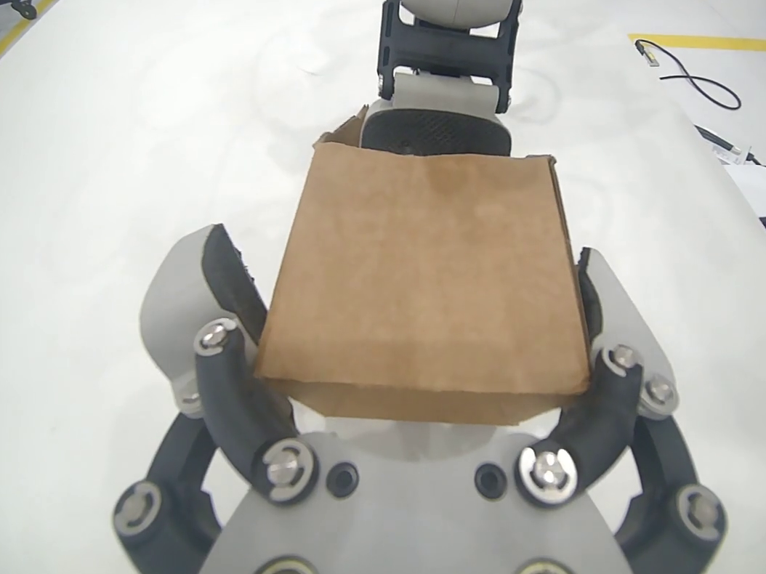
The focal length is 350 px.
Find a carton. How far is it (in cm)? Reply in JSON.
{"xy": [428, 266], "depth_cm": 9.3}
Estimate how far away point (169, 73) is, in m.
0.268
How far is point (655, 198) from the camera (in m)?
0.223
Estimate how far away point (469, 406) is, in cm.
8.7
